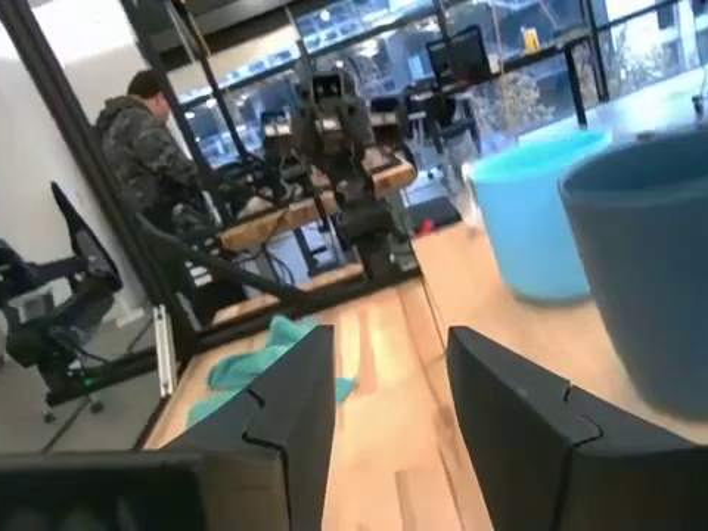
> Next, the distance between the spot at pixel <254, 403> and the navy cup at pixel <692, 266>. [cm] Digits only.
15.2
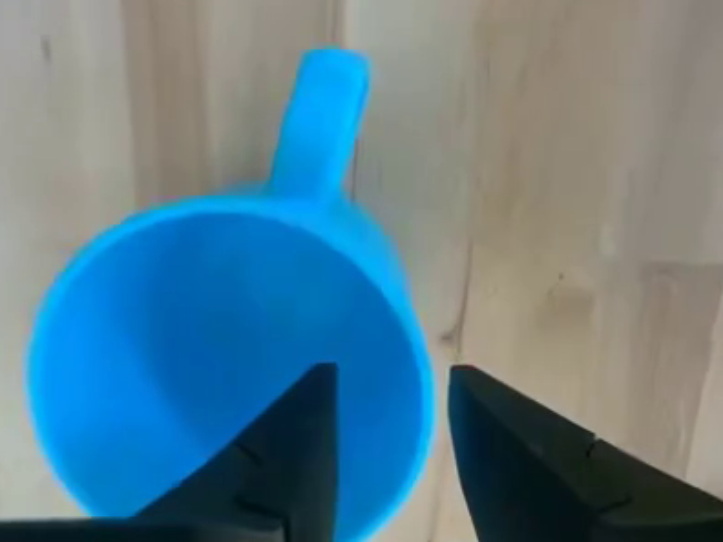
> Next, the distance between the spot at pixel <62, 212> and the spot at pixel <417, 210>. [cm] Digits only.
12.4
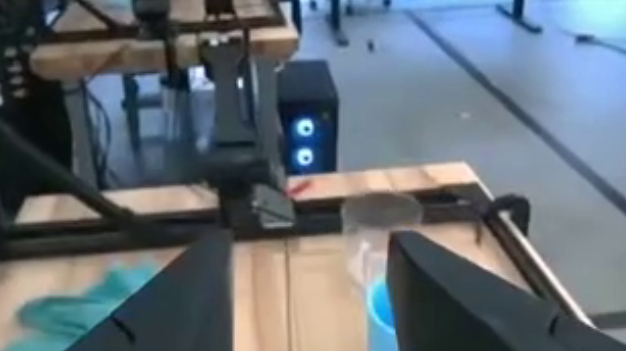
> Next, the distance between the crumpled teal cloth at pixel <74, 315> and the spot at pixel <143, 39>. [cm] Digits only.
118.2
